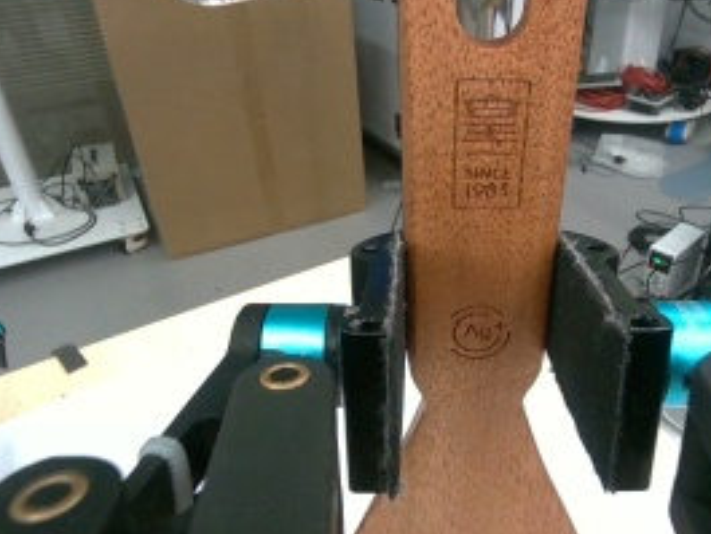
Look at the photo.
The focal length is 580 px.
Prompt: Which one is closer up, the surface at 14,55 or the surface at 596,492?
Response: Going with the surface at 596,492.

Prompt: I'm checking: the surface at 653,253 further than 4 meters from the camera?
Response: No

Prompt: The surface at 207,162 and the surface at 596,492: distance? Measure in meters.
Response: That's roughly 1.77 meters.

Prompt: Estimate how far the surface at 653,253 lies from the surface at 419,202 in the physical scene. Measure in meters.
Response: Looks like 1.75 meters.

Prompt: In this picture, how far from the camera is the surface at 352,84? Measure in meters.
Response: Somewhere near 2.03 meters.

Prompt: Measure the straight-line distance from the surface at 127,1 to the surface at 352,84. Measure in meters.
Response: I'd say 0.72 meters.

Prompt: Depth of the surface at 419,202 from the viewer? Measure in meters.
Response: The depth is 0.09 meters.

Prompt: Give the depth of the surface at 127,1 relative to the camera. Measure in meters.
Response: 1.67 meters from the camera.

